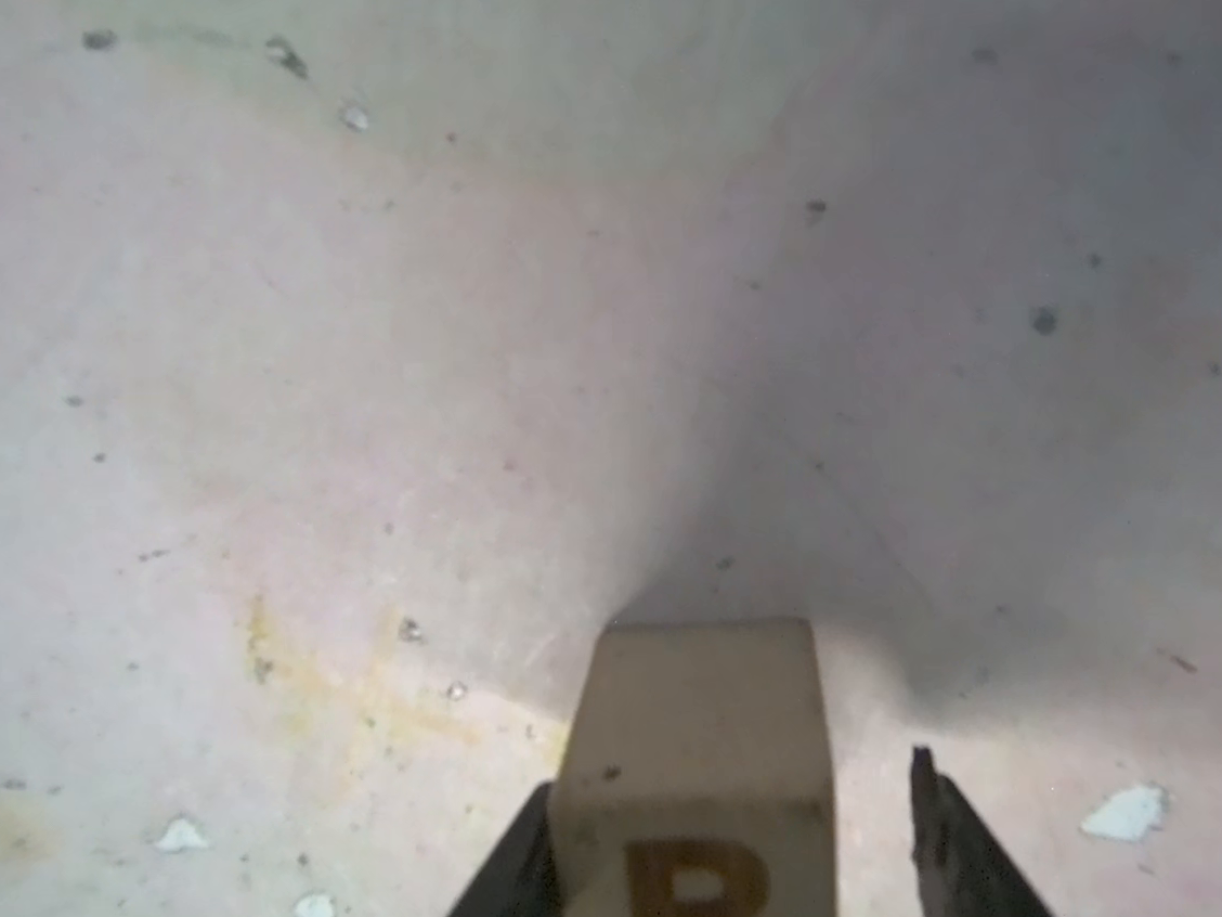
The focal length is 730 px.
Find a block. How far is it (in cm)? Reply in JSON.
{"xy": [690, 795], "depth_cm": 7.5}
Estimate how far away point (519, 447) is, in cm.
9.5
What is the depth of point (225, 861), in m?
0.114
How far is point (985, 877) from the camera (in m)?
0.073
